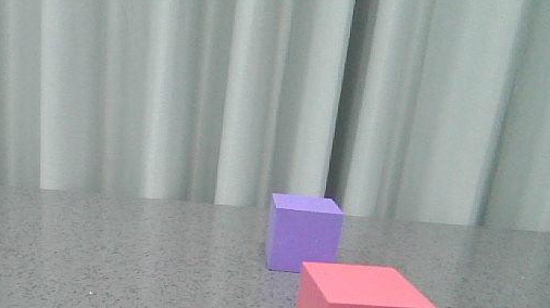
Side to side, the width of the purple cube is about 6.4 centimeters.
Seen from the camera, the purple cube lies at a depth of 47.5 centimeters.
